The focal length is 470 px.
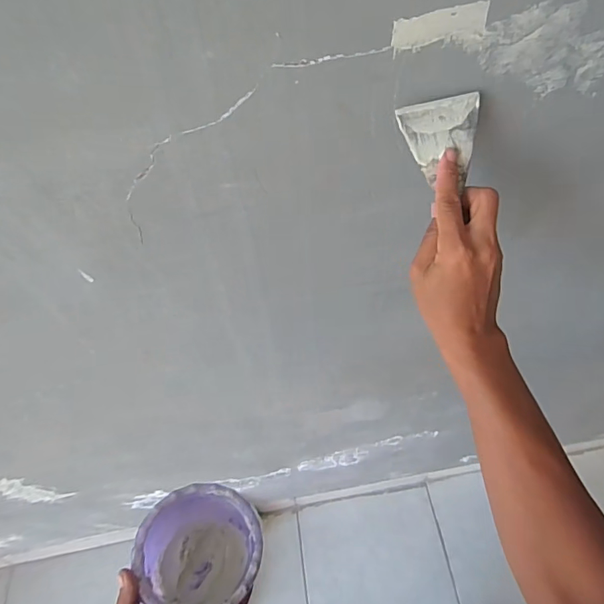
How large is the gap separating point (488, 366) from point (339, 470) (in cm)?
97.6

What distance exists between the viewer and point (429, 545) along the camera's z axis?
1.386 meters

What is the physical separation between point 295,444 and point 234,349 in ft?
1.544

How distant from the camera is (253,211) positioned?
18.09 inches

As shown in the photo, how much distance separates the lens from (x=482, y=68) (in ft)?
1.187

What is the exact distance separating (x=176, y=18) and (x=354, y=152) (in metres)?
0.181

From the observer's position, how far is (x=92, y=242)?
469 mm

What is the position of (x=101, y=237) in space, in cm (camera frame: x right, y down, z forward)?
(-19.2, -6.4, 46.3)

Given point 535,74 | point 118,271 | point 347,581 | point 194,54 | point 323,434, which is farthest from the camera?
point 347,581

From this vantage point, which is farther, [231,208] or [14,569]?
[14,569]

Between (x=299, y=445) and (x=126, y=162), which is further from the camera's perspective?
(x=299, y=445)

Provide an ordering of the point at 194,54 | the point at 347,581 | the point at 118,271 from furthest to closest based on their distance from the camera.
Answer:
the point at 347,581 > the point at 118,271 > the point at 194,54

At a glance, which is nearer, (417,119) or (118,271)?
(417,119)

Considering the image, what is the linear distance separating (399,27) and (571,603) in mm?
446

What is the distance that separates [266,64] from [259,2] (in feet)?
0.142

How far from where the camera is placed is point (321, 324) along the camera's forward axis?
667mm

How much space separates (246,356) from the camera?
26.57 inches

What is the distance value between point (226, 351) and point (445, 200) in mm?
388

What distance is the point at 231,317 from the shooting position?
60.3cm

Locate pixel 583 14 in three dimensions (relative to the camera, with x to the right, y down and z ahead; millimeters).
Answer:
(221, -225, 334)

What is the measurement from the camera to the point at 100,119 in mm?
369

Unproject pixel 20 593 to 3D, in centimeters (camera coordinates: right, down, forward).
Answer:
(-74.4, 77.1, 137.6)

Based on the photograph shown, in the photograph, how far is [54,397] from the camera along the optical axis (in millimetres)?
720
